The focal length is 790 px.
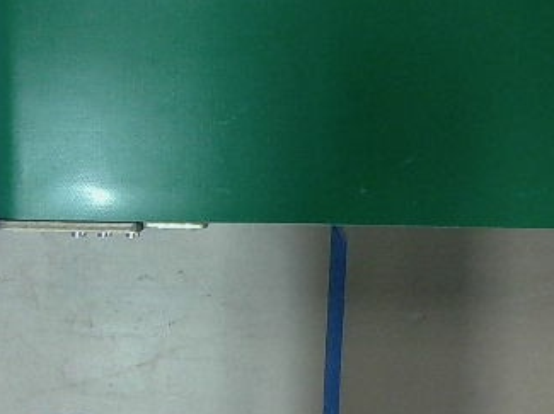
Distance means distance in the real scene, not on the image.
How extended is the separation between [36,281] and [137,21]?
0.580ft

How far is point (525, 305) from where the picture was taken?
1.556 feet

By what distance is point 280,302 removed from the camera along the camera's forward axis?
475 mm

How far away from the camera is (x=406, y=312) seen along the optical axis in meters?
0.47

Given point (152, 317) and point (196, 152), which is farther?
point (152, 317)

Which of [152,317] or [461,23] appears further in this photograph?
[152,317]

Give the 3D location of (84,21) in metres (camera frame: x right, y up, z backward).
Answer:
(-0.094, 0.091, -0.380)

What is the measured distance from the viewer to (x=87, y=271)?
1.538ft

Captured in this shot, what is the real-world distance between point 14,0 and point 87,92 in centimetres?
5.7

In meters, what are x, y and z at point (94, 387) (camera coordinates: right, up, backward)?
(-0.110, -0.108, -0.483)

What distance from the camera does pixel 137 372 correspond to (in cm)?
48.2

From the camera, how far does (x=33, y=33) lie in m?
0.38

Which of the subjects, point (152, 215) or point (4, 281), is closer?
point (152, 215)

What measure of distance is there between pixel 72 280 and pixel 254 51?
18.4cm

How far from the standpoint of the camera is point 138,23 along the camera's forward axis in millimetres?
380

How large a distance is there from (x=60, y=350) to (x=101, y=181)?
0.442 feet

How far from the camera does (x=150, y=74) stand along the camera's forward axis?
38.5cm

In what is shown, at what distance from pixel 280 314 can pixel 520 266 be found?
0.14 metres

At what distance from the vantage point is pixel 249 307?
0.47m

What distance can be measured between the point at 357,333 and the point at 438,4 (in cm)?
20.3

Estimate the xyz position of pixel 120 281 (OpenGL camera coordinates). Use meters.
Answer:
(-0.093, -0.044, -0.472)
